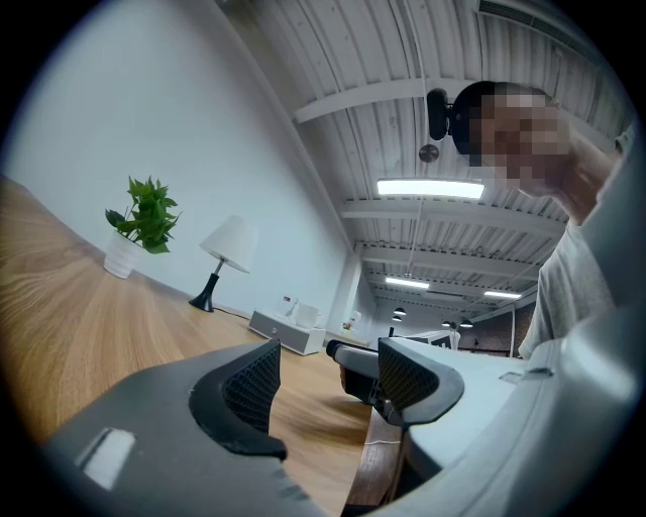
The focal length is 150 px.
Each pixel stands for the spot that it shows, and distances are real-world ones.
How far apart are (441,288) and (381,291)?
179.3cm

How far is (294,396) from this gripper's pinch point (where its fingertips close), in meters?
0.180

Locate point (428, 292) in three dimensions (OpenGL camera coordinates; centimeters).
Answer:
(305.0, -97.3, -392.4)

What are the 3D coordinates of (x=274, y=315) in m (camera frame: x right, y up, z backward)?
(-0.182, -0.203, -0.516)

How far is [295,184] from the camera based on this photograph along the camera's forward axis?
172.1cm

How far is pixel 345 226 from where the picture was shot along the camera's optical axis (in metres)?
2.927

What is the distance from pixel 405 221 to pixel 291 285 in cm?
225.1

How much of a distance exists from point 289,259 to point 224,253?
133.2cm

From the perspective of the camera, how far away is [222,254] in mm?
451

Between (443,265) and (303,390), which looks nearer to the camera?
(303,390)

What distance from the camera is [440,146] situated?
1.347 m

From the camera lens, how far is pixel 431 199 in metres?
2.033

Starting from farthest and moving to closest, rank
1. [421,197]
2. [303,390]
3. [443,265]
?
[443,265] → [421,197] → [303,390]

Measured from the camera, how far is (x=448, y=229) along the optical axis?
2332 millimetres

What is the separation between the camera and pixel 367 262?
4.042 m

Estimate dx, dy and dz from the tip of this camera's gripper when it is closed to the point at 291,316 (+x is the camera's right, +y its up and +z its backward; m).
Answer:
(-0.129, -0.155, -0.417)

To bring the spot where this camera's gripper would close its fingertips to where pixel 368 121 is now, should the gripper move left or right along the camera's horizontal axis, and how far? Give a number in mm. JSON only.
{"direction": "right", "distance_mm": 523}

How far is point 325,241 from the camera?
2505 millimetres

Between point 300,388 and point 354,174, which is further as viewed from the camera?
point 354,174

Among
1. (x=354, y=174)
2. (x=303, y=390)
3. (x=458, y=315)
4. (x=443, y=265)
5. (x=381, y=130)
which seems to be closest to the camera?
(x=303, y=390)

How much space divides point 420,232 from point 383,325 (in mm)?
2812

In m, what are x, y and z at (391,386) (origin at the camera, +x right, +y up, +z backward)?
(0.046, -0.088, -0.082)

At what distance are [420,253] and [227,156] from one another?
12.297ft

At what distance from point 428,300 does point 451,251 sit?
1.887m

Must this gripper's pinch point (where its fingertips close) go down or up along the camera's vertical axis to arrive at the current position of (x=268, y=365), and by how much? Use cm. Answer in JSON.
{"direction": "down", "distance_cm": 2.1}

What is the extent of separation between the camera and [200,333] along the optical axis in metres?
0.257

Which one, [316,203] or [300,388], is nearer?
[300,388]
